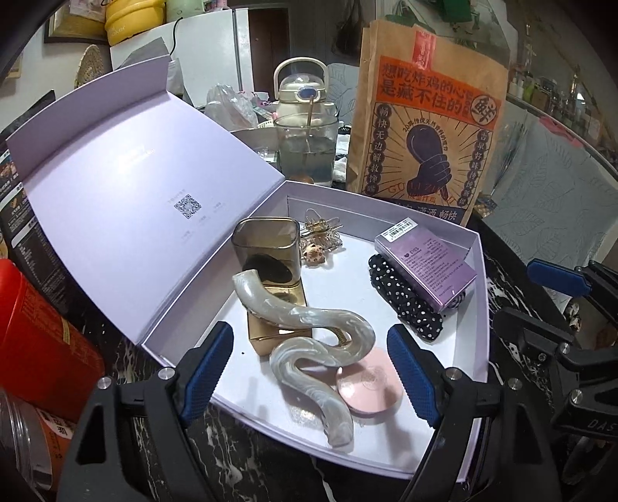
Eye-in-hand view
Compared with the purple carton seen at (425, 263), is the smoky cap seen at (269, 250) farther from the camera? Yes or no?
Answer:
No.
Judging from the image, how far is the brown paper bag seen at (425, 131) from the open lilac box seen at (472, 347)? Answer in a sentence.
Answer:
They're about 196 millimetres apart.
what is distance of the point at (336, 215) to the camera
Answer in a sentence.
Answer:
The point at (336, 215) sits about 260 millimetres away.
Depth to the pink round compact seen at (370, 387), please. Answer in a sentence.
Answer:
The camera is 140 millimetres from the pink round compact seen at (370, 387).
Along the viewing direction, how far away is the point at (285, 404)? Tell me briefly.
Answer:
Maybe 154 millimetres.
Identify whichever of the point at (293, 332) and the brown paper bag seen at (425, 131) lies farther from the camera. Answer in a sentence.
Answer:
The brown paper bag seen at (425, 131) is further away.
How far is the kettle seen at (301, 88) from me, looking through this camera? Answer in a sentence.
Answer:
The depth is 301 millimetres.
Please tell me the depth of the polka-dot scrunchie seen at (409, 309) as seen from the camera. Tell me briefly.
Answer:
About 183 millimetres.
